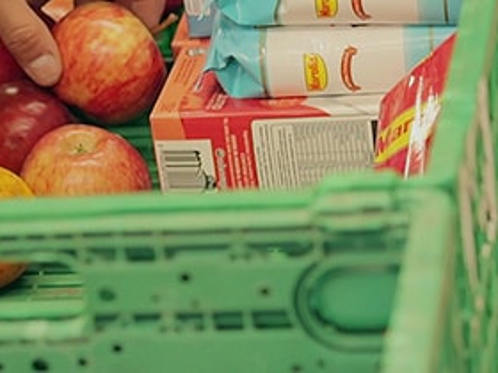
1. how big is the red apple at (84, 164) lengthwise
around 0.08 m
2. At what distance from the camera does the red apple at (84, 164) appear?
around 1.64 m
